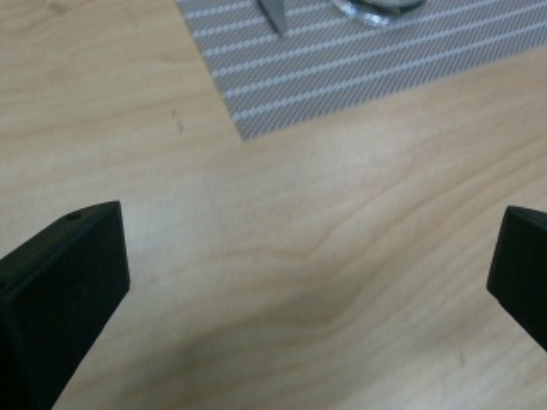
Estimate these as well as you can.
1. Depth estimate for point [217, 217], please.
0.145 m
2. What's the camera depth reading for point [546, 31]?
0.207 m
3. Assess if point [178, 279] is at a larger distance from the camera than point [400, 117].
No
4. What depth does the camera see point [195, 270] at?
0.136 m
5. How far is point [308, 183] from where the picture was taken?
0.155 m
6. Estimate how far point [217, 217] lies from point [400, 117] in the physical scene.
0.098 m
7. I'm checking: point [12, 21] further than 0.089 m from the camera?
Yes
